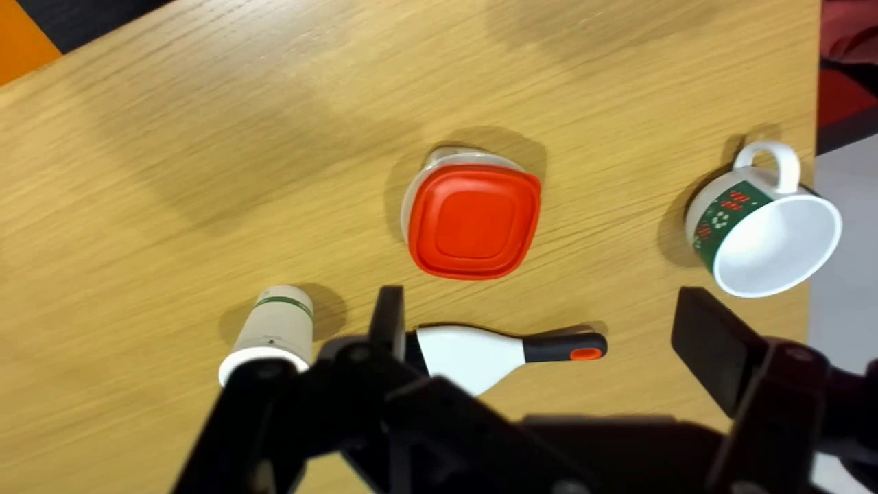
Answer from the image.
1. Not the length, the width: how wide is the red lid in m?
Approx. 0.114m.
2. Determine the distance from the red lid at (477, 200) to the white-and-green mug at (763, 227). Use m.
Approx. 0.313m.
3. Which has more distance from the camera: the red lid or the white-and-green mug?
The white-and-green mug.
